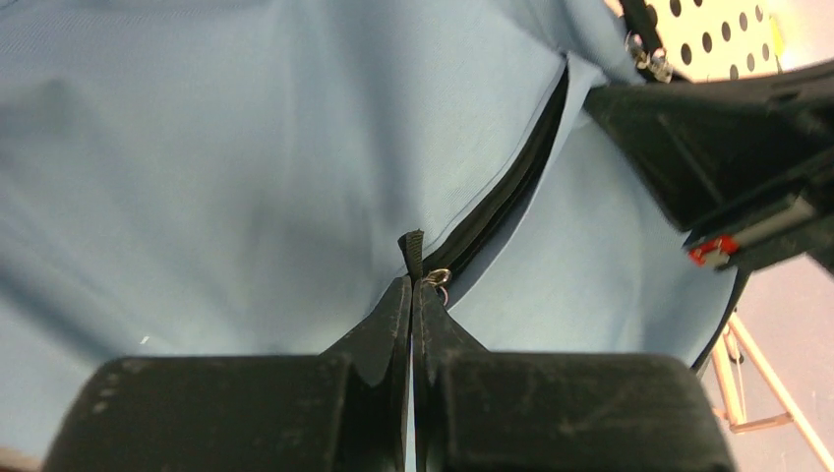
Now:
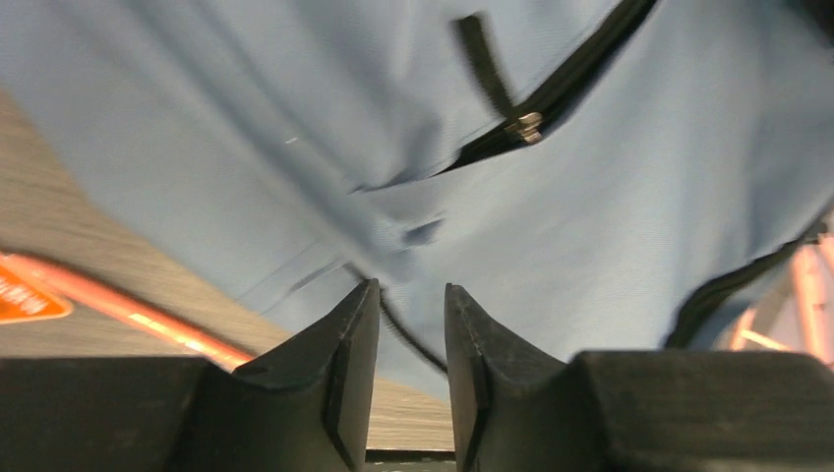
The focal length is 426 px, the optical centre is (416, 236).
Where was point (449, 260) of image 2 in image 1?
hidden
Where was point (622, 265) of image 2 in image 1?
hidden
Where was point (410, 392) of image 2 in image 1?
out of view
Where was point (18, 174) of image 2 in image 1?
out of view
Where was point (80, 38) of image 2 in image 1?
out of view
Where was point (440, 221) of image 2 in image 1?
hidden
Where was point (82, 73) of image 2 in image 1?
out of view
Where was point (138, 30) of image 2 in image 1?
out of view
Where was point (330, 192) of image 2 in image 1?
hidden
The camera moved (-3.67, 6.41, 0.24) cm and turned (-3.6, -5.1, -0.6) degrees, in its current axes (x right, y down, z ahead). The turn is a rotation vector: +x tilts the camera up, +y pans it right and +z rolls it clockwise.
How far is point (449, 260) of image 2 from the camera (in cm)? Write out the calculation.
Same point in image 1: hidden, so can't triangulate
Depth by eye ~ 20.9 cm
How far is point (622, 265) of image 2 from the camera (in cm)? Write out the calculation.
Same point in image 1: hidden, so can't triangulate
Depth by eye ~ 24.3 cm
